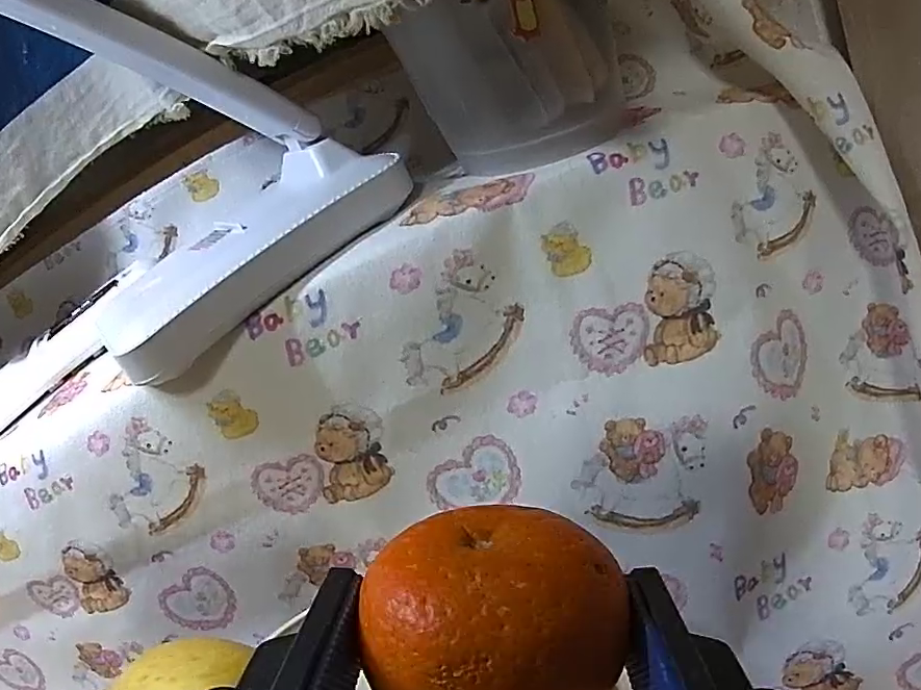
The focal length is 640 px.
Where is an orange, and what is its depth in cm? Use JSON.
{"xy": [495, 618], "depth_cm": 9.5}
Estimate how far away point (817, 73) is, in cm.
18.3
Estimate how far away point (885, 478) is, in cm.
25.0
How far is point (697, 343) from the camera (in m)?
0.22
